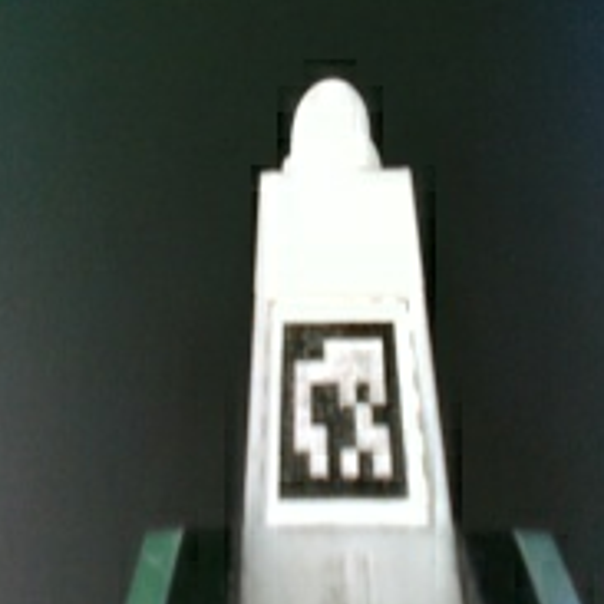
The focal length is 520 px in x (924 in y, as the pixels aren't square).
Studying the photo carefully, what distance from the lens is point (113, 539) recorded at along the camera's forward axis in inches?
4.59

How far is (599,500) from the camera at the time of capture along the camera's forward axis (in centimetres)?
10.9

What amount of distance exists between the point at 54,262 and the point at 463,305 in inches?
4.52

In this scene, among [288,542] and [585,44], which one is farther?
[585,44]

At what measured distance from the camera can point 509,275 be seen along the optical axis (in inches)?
5.28

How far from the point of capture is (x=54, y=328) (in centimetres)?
14.3

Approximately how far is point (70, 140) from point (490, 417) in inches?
5.47

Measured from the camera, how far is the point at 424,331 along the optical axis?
0.287ft

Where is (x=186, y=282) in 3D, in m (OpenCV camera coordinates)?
(-0.032, -0.003, 0.144)

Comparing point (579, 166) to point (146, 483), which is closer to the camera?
point (146, 483)

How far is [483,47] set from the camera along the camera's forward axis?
17.2 centimetres

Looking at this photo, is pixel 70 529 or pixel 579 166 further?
pixel 579 166

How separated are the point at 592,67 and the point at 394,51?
62 millimetres

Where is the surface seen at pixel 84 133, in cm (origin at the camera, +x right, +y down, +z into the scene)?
(-7.2, -3.2, 17.5)

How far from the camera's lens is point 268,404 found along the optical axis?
0.277ft

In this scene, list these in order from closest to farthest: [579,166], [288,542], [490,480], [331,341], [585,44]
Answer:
1. [288,542]
2. [331,341]
3. [490,480]
4. [579,166]
5. [585,44]

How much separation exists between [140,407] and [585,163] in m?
0.127

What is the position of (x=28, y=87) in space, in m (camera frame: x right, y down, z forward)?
(-0.098, -0.043, 0.188)

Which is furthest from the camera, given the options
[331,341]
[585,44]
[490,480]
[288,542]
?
[585,44]

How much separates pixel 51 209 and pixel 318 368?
0.110 meters

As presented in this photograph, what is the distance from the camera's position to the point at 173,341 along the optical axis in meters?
0.137

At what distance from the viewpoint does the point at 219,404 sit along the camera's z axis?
0.419ft
